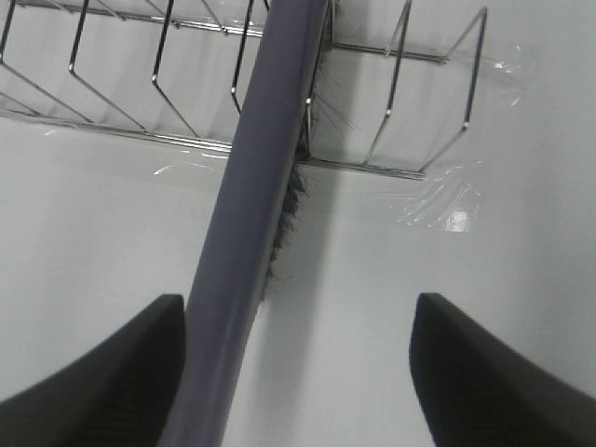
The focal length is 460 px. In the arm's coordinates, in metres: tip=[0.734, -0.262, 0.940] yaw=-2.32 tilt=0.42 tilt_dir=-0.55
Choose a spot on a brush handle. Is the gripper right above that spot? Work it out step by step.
Brush handle: pixel (252, 234)
Going straight down, the gripper lands at: (315, 269)
Error right in the image ~ -0.027 m
Error up in the image ~ 0.024 m
Image right, in the arm's axes = (cos(yaw), sin(yaw)) = (cos(-2.32), sin(-2.32)) = (-0.681, -0.732)
Image up, in the arm's axes = (-sin(yaw), cos(yaw)) = (0.732, -0.681)
Move = error right * image right + error up * image up = -0.027 * (-0.681, -0.732) + 0.024 * (0.732, -0.681) = (0.036, 0.003) m
Target = tip + move = (0.734, -0.262) + (0.036, 0.003) = (0.770, -0.259) m
Distance to move = sqrt(0.036**2 + 0.003**2) = 0.036 m
Lined up (within 0.02 m)? 0.036 >= 0.02, so no
